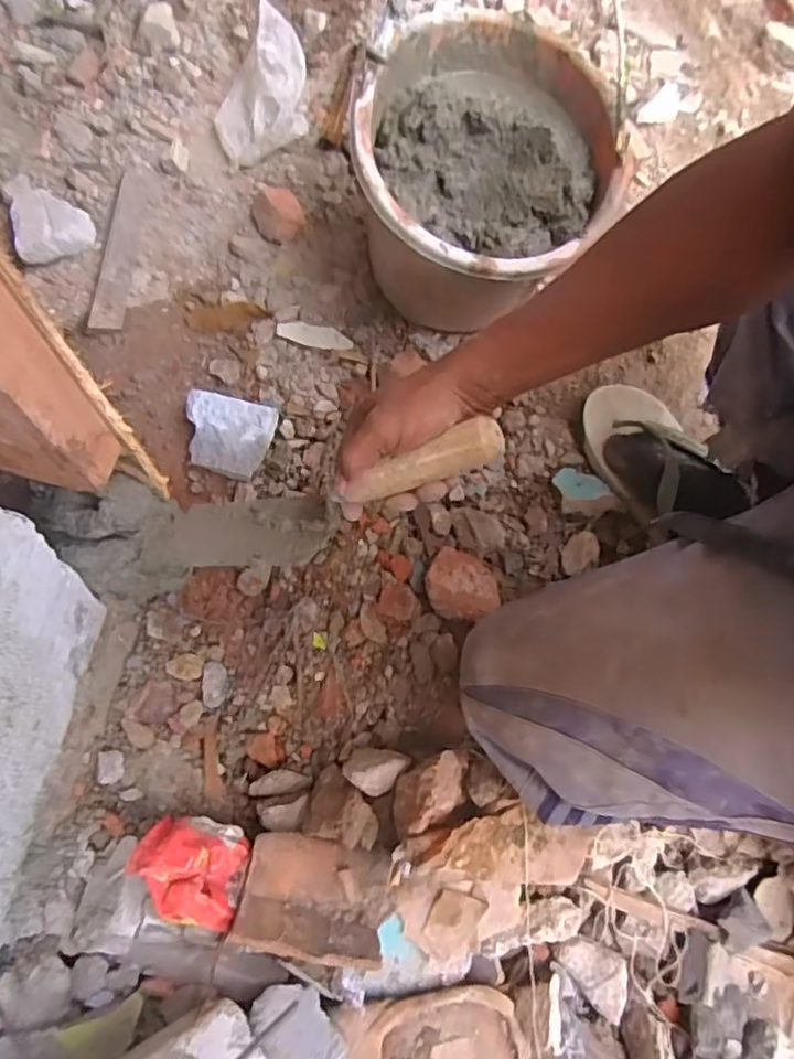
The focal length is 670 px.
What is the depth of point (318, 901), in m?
0.514
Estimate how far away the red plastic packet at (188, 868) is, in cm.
51.8
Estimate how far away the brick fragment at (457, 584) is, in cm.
64.8
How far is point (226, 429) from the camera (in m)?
0.662
